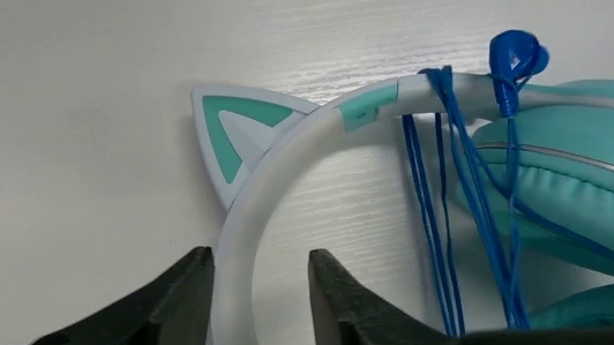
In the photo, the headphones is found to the right of the gripper.
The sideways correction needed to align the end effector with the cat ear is 0.8 centimetres left.
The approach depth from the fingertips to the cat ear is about 5.6 centimetres.
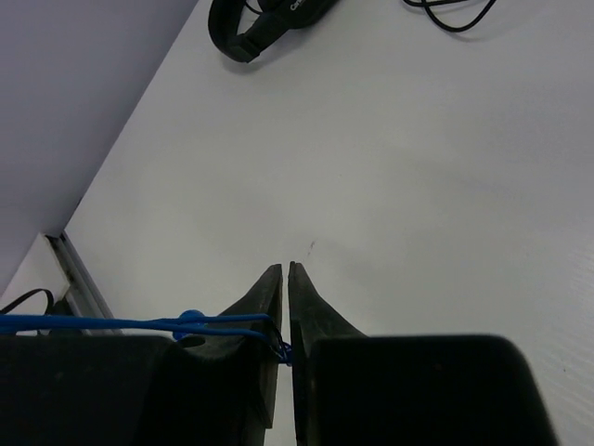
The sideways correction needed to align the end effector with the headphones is 0.9 centimetres left.
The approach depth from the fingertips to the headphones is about 29.2 centimetres.
